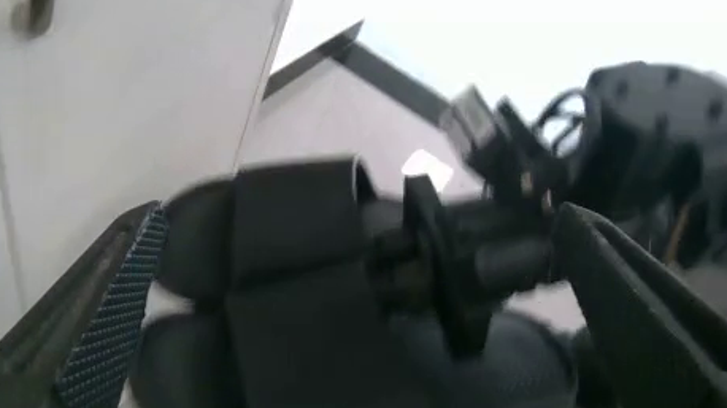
* **range to the surface at (399, 259):** 0.31 m
* **estimated depth of the surface at (202, 294):** 0.29 m
* **measured depth of the surface at (296, 204):** 0.29 m
